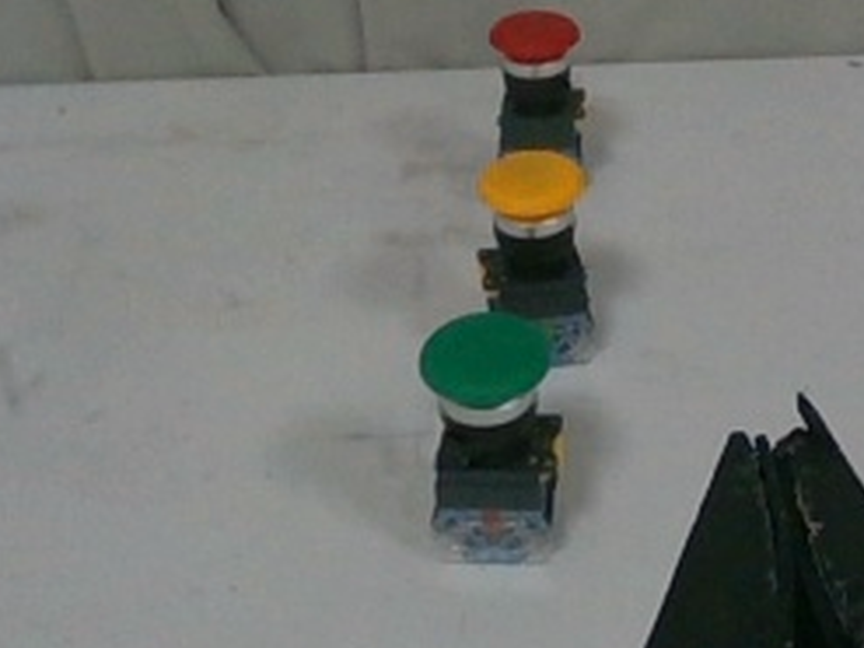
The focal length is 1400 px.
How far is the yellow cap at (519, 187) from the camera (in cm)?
48.0
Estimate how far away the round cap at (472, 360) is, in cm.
40.0
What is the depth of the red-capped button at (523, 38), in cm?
57.9
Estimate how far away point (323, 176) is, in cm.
62.7
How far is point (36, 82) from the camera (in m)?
0.71
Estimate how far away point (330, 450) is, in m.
0.47
